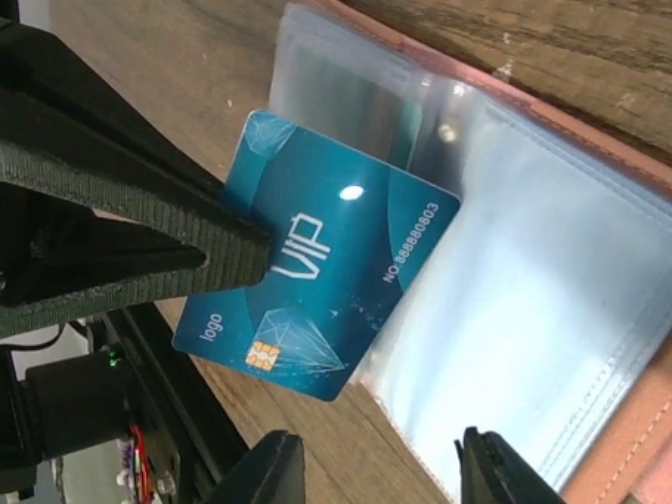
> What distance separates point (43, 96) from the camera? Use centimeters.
13.6 centimeters.
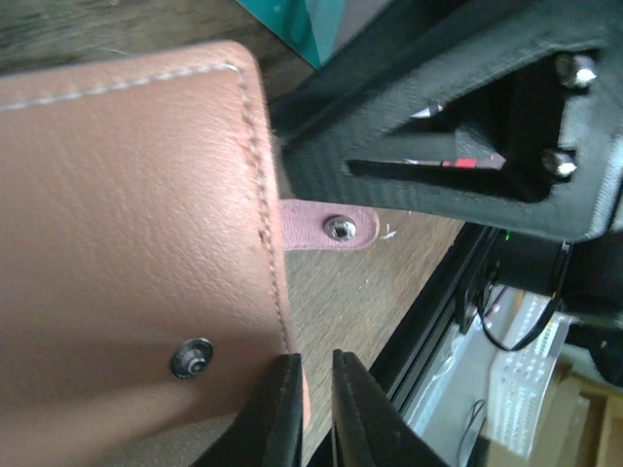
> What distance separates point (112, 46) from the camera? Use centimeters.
8.3 centimeters.
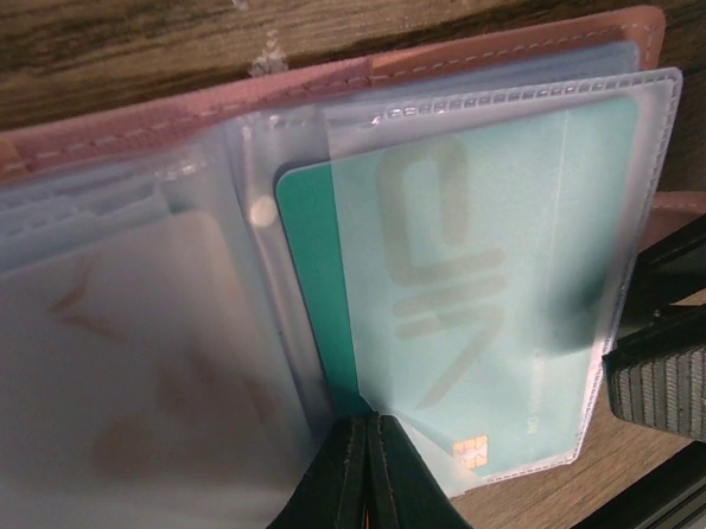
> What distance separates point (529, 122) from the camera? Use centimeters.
6.7 centimeters.
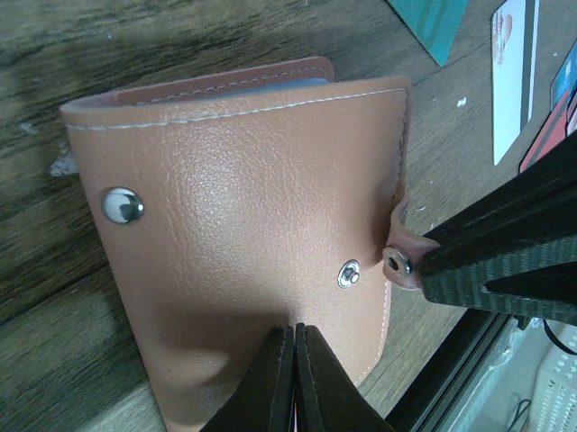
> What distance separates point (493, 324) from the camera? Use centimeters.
31.0 centimeters.
